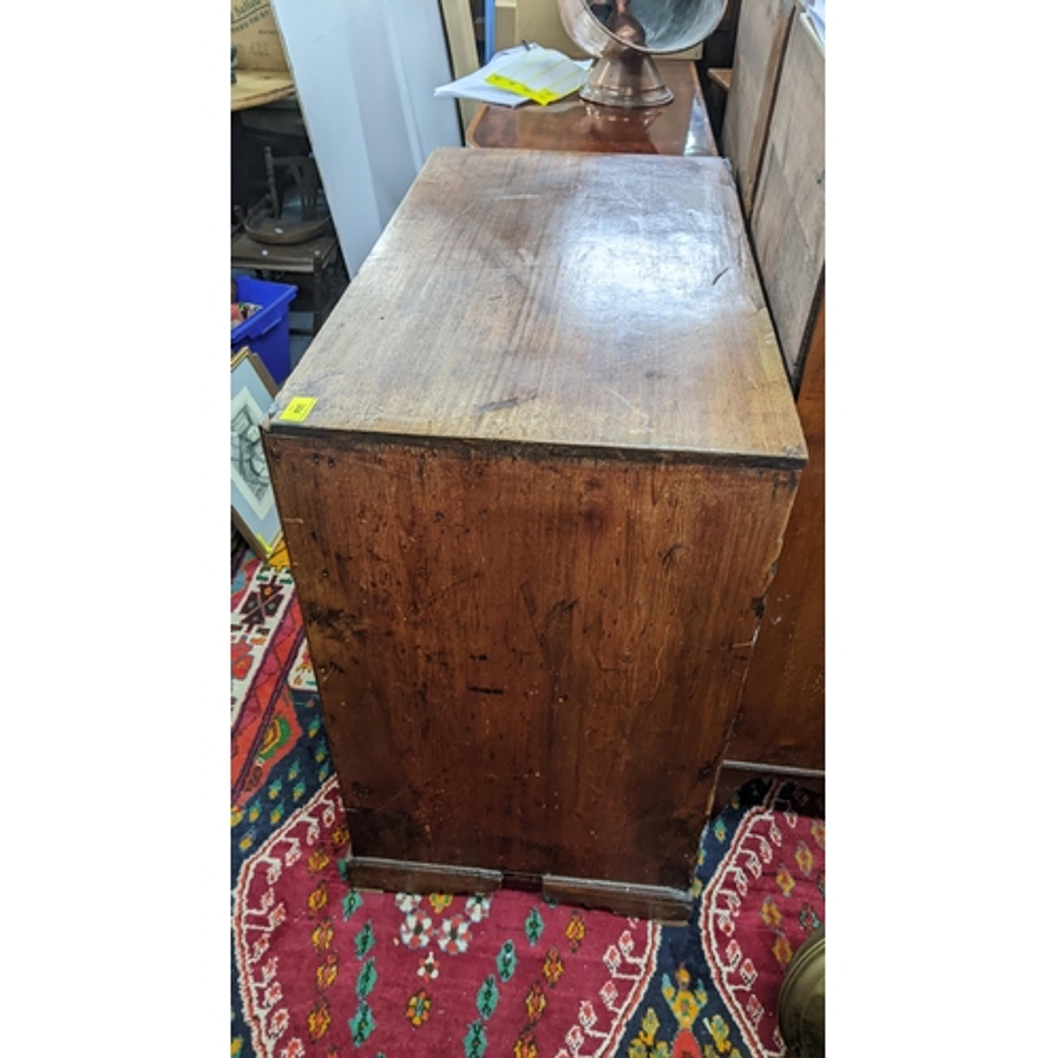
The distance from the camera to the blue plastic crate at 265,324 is 258.7 cm.
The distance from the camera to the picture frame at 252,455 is 250.4 cm.
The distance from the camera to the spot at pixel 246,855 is 191.6 cm.
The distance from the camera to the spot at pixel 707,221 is 176.4 cm.
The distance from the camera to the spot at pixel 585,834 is 175.5 cm.
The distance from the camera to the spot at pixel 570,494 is 140.1 cm.
